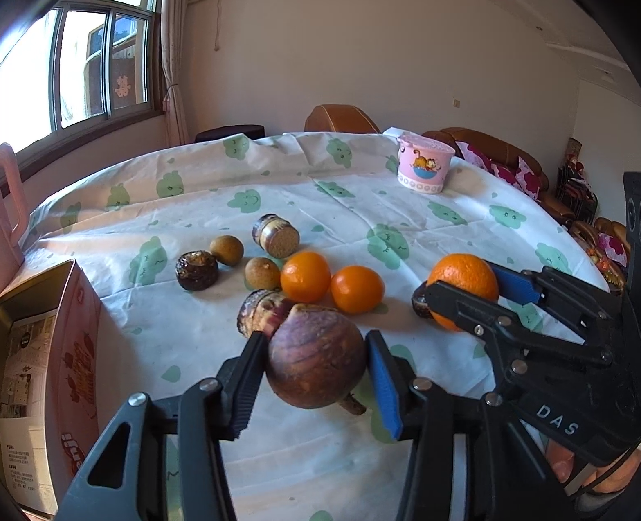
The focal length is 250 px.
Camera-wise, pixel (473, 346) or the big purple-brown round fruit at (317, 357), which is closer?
Pretty sure it's the big purple-brown round fruit at (317, 357).
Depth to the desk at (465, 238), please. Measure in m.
0.275 meters.
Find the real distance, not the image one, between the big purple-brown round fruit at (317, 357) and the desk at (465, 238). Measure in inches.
Approximately 10.6 inches.
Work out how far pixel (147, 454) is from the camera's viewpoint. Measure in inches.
It's roughly 1.6 inches from the lens.
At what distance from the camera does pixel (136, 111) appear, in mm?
Close to 1286 millimeters.
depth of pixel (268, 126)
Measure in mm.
Estimated at 2138 millimeters.
